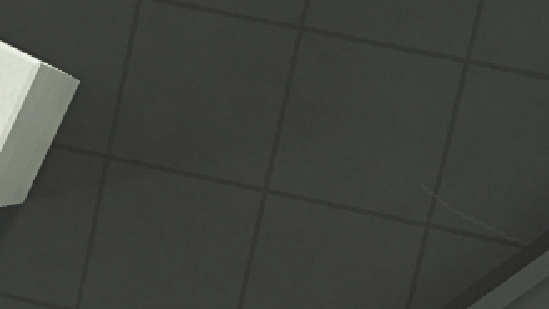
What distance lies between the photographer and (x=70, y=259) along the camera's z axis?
172mm

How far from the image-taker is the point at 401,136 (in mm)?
174

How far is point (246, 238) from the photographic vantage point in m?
0.173

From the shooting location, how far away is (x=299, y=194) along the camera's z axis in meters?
0.174

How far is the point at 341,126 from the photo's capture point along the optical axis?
0.174m

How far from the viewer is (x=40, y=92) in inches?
5.80

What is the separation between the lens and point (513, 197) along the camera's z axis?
0.574 feet

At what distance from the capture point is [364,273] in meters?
0.174

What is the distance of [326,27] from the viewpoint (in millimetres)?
174
